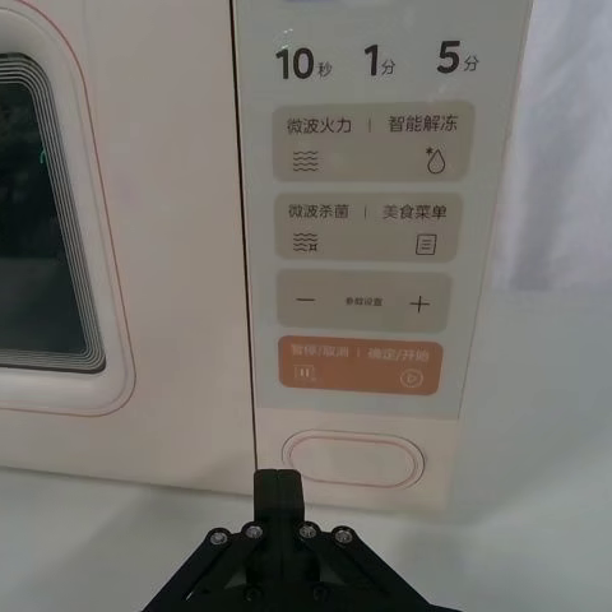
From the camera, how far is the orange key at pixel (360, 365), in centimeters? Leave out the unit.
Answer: 18.5
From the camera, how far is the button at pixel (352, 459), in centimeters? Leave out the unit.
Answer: 20.6
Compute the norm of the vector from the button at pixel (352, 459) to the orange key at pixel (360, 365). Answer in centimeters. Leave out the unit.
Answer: 4.7
